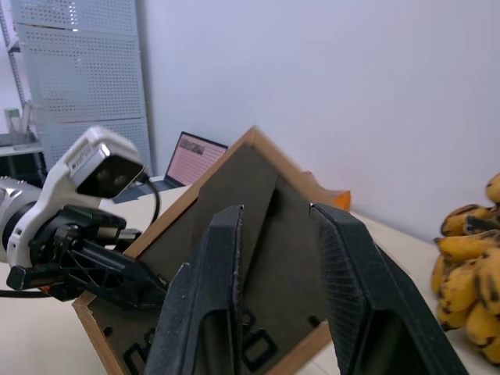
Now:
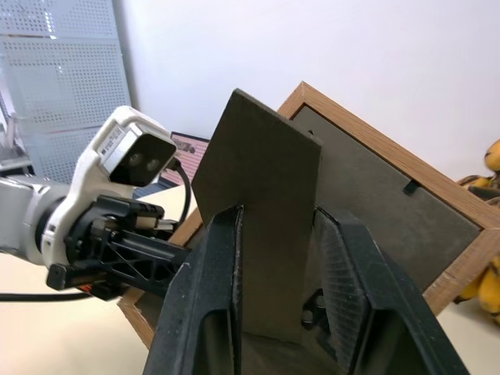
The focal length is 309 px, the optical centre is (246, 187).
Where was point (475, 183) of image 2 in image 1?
[474, 213]
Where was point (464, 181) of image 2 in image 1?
[463, 210]
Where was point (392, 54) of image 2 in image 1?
[404, 72]
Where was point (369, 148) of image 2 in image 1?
moved
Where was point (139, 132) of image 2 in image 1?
moved
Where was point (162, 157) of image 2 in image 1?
moved
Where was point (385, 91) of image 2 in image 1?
[394, 109]
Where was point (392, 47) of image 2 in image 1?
[404, 65]
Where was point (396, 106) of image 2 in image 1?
[403, 125]
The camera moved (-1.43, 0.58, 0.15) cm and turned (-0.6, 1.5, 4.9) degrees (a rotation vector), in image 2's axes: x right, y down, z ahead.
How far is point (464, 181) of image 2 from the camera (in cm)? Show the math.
In image 1: (463, 210)
Lens distortion: small
Corrected for the turn = (463, 210) rotated by (0.6, -1.5, -4.9) degrees = (452, 188)
Disparity in x = 452 - 464 = -12 px
Pixels from centre = 452 - 246 = 206 px
Depth = (focal length * move right - pixels from centre * move ahead) / disparity = (309 * (-1.43) - 206 * 0.15) / (-12) = (-441.87 - 30.9) / (-12) = -472.77 / (-12) = 39.4 cm
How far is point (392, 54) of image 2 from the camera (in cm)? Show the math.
In image 1: (404, 72)
Lens distortion: small
Corrected for the turn = (404, 72) rotated by (0.6, -1.5, -4.9) degrees = (384, 57)
Disparity in x = 384 - 392 = -8 px, too small to triangulate
Estimated depth ≈ 53.6 cm
